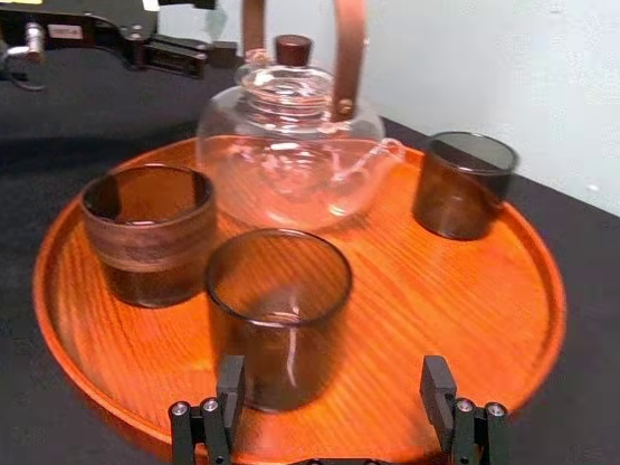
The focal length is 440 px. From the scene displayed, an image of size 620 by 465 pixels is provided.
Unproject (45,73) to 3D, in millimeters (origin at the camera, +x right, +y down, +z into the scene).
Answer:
(-367, -221, 614)

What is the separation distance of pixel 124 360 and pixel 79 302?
5.6 centimetres

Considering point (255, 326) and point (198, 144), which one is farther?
point (198, 144)

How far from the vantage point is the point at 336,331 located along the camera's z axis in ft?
0.62

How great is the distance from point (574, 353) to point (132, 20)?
1.154 ft

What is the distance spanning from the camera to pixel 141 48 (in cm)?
29.8

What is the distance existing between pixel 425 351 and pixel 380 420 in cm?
5.2

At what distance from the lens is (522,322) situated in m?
0.26

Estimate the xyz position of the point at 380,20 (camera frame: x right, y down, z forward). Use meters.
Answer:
(0.082, -0.248, 0.513)

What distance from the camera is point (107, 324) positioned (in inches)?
9.51

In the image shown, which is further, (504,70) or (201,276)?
(504,70)

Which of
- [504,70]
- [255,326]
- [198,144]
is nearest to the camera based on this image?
[255,326]

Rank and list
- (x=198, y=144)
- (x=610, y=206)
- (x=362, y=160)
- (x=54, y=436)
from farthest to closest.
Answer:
(x=610, y=206)
(x=198, y=144)
(x=362, y=160)
(x=54, y=436)

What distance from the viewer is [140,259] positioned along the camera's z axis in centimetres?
22.7

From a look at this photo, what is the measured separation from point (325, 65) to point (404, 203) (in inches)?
12.58

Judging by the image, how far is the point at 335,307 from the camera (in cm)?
17.8

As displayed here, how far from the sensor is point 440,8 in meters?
0.45

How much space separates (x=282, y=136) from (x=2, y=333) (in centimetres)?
19.5

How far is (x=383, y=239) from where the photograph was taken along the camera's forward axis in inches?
12.74

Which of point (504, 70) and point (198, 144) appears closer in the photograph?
point (198, 144)

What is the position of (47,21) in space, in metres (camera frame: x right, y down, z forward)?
(-0.170, -0.137, 0.287)

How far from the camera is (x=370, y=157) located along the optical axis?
0.27 m

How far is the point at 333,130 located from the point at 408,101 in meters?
0.27
